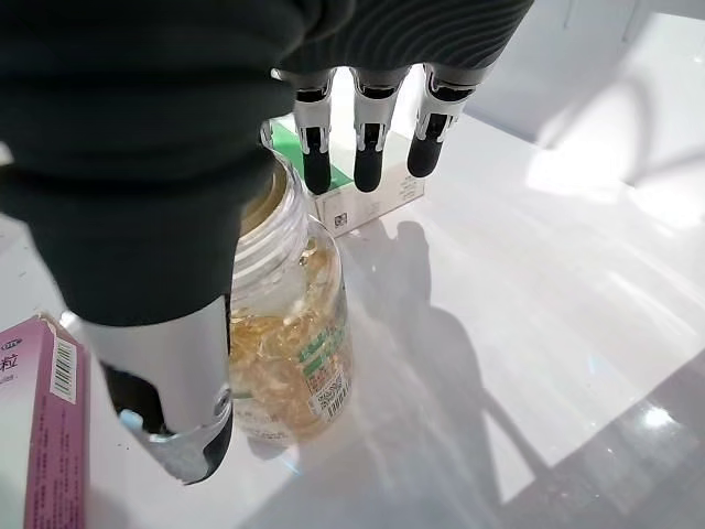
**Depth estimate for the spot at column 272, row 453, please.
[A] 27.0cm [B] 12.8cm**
[B]

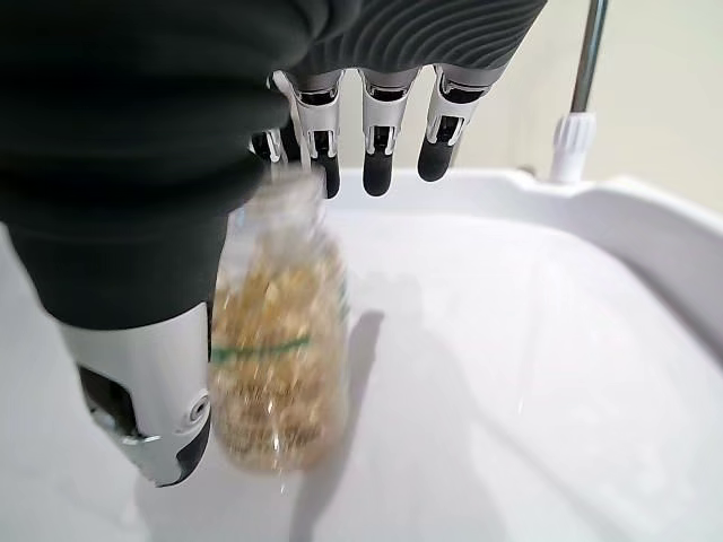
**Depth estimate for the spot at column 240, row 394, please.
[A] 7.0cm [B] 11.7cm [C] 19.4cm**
[B]

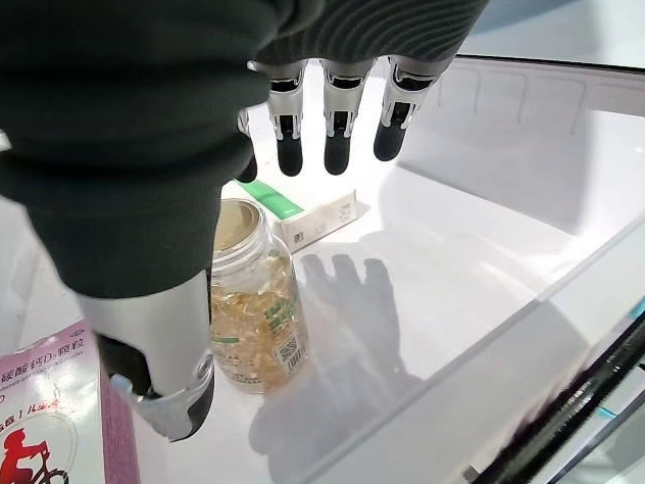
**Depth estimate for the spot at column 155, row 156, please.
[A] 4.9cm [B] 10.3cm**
[A]

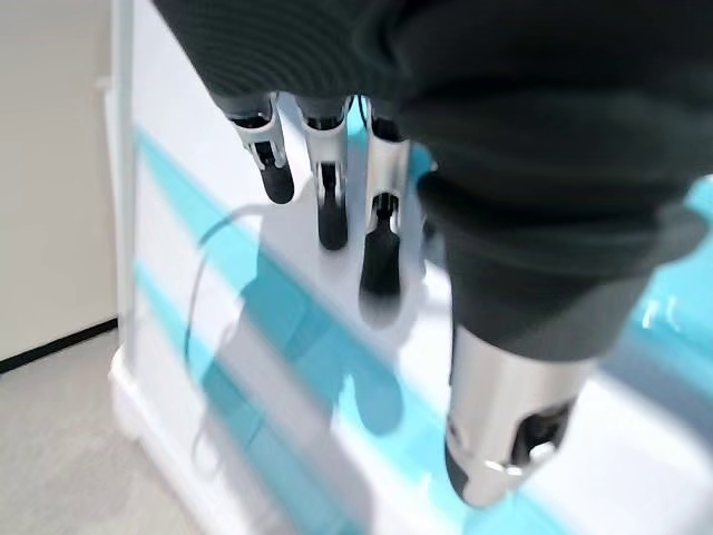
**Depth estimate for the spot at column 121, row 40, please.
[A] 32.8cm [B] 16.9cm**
[B]

